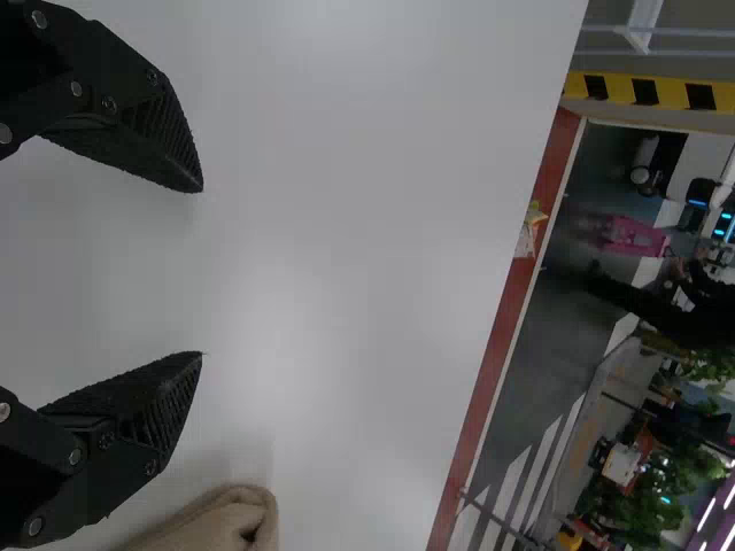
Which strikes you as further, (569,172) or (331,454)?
(569,172)

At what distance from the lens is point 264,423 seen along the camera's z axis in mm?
328

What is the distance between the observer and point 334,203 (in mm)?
304

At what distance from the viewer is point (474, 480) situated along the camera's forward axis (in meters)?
3.72

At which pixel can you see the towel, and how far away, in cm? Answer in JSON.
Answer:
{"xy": [224, 522], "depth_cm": 28.0}

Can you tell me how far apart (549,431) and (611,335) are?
1789mm

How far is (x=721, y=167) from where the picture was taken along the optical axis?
3.49 m

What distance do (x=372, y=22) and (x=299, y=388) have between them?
0.846ft

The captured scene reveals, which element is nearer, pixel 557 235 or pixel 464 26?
pixel 464 26

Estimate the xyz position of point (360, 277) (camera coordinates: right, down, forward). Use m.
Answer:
(-0.005, 0.005, 0.349)

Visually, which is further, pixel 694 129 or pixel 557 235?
pixel 557 235

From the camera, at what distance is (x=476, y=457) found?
3.53 meters

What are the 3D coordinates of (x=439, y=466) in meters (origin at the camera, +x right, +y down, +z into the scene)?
(0.099, 0.266, 0.611)

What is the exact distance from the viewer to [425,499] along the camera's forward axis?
2.024 feet

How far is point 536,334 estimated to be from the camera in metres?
3.60

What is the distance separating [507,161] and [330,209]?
235mm

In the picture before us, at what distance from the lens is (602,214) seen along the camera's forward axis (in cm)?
379.1

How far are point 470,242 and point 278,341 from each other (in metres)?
0.23
